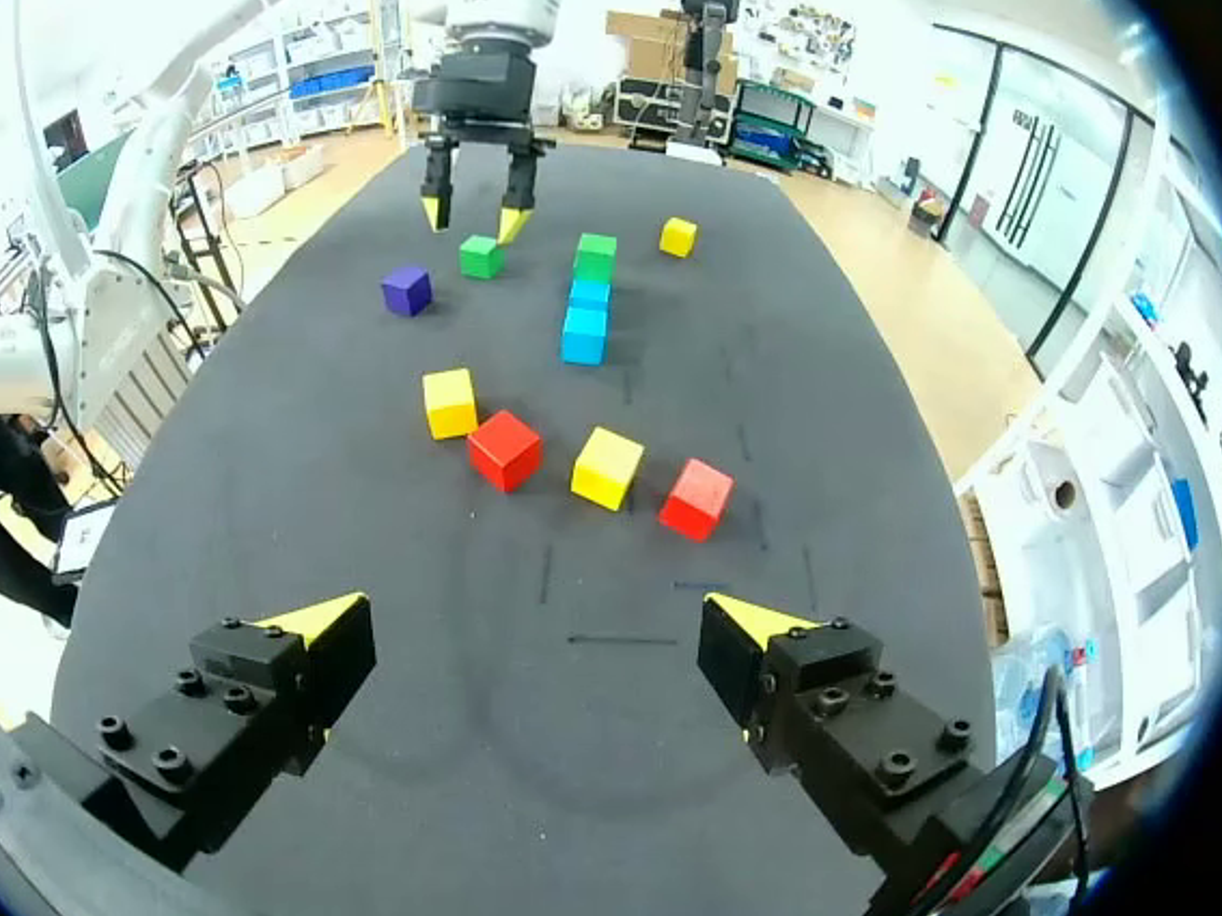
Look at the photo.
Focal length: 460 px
**Question:** If I'm looking into the lens and want the purple cube seen at (x=406, y=289) moved next to the green cube seen at (x=593, y=264), do I move it to my right or left?
**Answer:** left

**Question:** Starting above the purple cube seen at (x=406, y=289), does the gripper need to move left in the image to reach the green cube seen at (x=593, y=264)?
**Answer:** no

**Question:** Taking image rows numbered from the top, is the row of the purple cube seen at (x=406, y=289) minus the row of the red cube seen at (x=699, y=498) positive or negative?
**Answer:** negative

